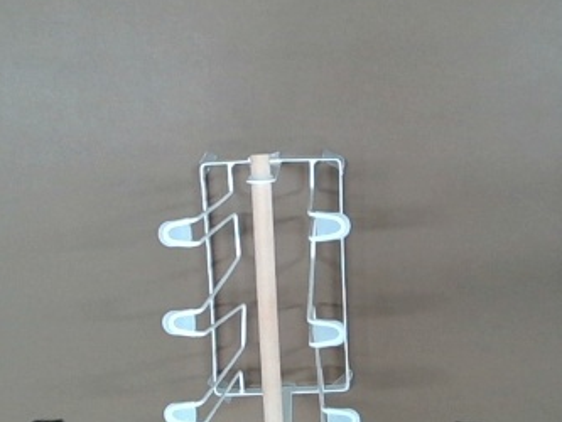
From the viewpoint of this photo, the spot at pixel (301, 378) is 65 cm away.
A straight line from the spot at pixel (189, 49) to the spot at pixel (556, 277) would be 41 cm long.
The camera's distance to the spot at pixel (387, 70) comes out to 60 cm.
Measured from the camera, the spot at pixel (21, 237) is 64 cm away.
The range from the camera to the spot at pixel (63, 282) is 64 cm.
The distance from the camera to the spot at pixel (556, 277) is 62 cm.
